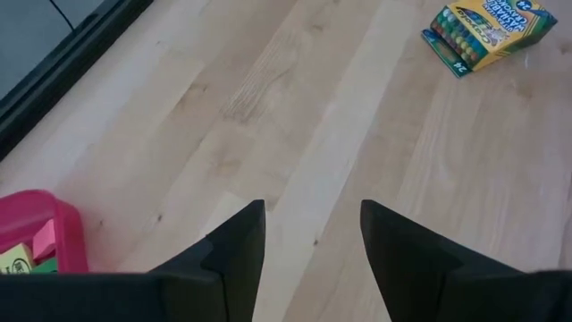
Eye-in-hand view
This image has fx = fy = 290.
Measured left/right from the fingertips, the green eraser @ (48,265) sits 0.200 m to the left.
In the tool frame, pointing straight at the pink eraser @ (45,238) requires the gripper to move down.
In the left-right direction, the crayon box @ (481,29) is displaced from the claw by 0.191 m to the right.
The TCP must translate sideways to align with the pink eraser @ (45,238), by 0.201 m to the left.
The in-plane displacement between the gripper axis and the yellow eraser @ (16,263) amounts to 0.229 m to the left and 0.099 m down.
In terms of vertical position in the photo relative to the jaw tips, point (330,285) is further down.
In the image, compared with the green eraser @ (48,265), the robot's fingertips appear higher.
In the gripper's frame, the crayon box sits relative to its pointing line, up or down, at 0.085 m up.
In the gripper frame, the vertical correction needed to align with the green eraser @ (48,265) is 0.098 m down.
